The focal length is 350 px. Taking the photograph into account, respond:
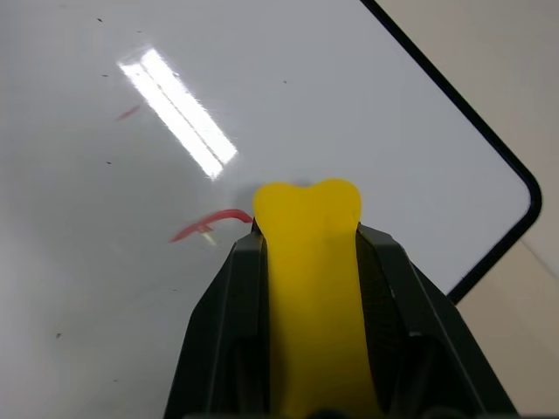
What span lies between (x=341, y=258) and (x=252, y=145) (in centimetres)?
5.3

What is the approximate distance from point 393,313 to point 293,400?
0.031 m

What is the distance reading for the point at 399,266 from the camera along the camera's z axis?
74 mm

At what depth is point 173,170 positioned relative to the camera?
0.380 ft

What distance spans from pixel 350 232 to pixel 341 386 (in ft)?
0.125

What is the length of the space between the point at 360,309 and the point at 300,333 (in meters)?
0.016

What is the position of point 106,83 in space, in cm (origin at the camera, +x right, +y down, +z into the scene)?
(-5.9, -4.4, 11.9)

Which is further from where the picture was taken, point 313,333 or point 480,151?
point 480,151

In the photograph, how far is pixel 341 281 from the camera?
0.088m

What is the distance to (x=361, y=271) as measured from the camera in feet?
0.288

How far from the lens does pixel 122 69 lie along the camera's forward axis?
0.121 m

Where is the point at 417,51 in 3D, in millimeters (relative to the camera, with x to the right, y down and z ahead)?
(55, -61, 132)

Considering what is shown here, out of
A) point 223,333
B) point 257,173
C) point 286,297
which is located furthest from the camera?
point 257,173

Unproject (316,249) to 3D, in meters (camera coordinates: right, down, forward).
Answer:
(0.011, 0.011, 0.092)

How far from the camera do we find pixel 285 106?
0.125m

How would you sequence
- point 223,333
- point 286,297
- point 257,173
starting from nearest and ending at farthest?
point 223,333, point 286,297, point 257,173

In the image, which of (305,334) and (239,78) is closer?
(305,334)

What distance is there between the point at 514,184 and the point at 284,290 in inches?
3.85

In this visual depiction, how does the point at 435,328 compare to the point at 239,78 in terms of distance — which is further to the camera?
the point at 239,78

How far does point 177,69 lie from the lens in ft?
0.403

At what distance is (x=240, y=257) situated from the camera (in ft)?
0.263

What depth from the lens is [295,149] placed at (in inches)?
4.82
